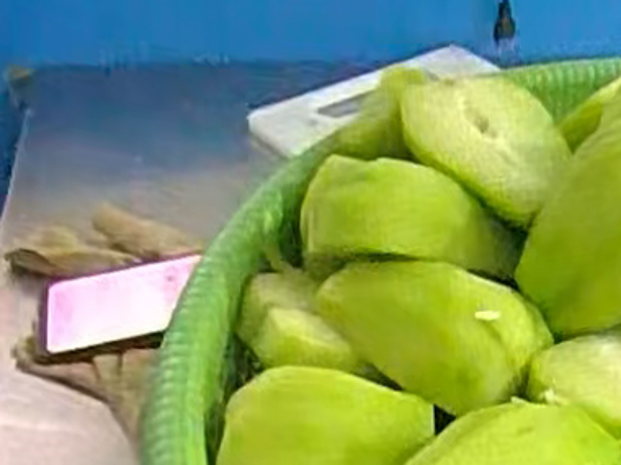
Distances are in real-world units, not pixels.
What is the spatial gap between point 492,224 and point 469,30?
2.595 ft

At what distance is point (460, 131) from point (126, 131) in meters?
0.728

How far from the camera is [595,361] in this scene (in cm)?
37.8

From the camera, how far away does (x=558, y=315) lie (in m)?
0.385

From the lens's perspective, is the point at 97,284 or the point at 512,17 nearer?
the point at 97,284

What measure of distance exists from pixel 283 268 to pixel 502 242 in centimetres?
8.9

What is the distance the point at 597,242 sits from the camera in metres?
0.373

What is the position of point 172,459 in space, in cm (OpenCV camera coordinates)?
(-4.2, 7.1, 34.8)

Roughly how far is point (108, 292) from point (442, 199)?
0.417m

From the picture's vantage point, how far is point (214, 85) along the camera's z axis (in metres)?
1.099

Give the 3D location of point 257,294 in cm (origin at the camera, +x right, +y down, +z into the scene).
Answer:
(-1.8, 2.3, 41.3)

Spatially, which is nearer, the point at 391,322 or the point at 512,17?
the point at 391,322

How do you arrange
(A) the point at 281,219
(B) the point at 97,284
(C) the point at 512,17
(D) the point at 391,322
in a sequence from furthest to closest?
(C) the point at 512,17 > (B) the point at 97,284 > (A) the point at 281,219 > (D) the point at 391,322

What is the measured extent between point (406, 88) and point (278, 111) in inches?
19.35

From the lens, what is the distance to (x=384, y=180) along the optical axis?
407 millimetres

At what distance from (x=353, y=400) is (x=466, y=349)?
44 millimetres

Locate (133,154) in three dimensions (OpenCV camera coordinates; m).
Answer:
(-0.173, -0.078, 1.153)

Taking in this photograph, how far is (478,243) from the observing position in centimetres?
40.6

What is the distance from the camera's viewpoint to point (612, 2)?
1111mm

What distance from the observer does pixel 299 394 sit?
358 millimetres

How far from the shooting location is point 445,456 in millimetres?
325

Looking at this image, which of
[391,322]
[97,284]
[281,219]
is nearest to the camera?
[391,322]
